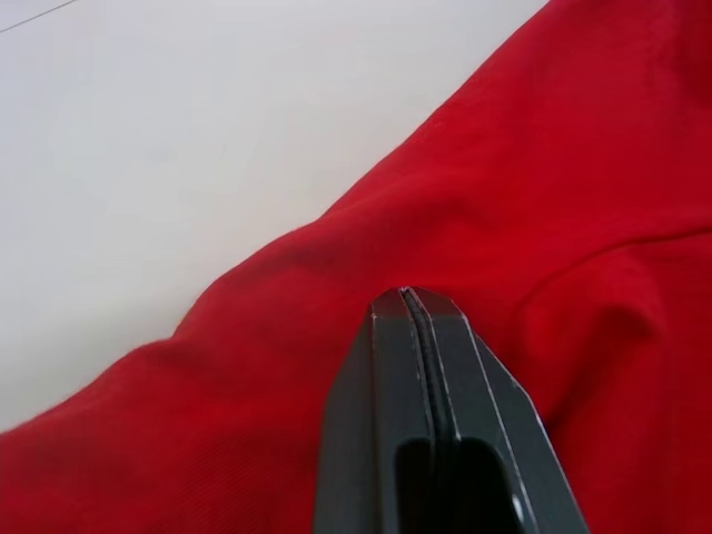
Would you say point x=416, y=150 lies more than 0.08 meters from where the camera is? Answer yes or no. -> yes
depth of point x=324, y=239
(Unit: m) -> 0.103 meters
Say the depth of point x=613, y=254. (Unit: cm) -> 9.9 centimeters
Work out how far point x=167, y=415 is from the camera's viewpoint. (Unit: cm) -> 8.3 centimeters
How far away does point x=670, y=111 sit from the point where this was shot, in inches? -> 5.1 inches
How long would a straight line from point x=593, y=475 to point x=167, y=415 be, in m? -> 0.076 meters
